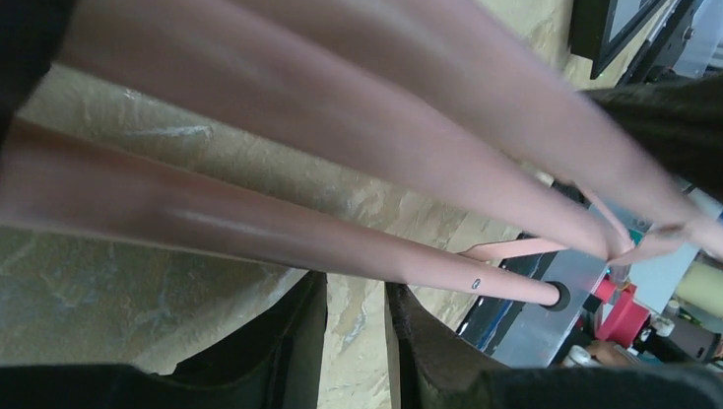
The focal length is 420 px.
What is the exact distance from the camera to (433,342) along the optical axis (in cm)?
8.3

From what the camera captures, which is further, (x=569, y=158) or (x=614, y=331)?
(x=614, y=331)

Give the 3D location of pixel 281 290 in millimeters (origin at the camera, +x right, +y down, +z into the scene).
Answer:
(-29, 31, 156)

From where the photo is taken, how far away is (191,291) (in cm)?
12.7

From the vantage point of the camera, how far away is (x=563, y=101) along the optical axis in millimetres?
71

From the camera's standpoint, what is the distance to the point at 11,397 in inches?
1.28

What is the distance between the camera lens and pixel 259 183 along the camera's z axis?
0.419 ft

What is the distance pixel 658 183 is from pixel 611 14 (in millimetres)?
172

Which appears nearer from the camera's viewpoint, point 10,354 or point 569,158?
point 569,158

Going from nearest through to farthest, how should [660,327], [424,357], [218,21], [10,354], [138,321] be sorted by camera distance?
1. [218,21]
2. [424,357]
3. [10,354]
4. [138,321]
5. [660,327]

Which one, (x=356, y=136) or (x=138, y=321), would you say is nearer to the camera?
(x=356, y=136)

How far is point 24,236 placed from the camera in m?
0.09

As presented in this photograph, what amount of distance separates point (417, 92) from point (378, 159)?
0.01m

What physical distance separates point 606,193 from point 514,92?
37 mm

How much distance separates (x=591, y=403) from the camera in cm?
3.1

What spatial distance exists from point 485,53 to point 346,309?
153 millimetres

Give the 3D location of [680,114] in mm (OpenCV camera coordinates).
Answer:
(69, -19, 88)

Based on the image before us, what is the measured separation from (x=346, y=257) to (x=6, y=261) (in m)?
0.07

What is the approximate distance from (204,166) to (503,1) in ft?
0.46

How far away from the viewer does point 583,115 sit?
2.89 inches

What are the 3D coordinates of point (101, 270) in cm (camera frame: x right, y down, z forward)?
(-6.4, 1.6, 10.5)

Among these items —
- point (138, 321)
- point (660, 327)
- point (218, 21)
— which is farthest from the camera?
point (660, 327)

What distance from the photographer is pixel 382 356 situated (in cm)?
24.5
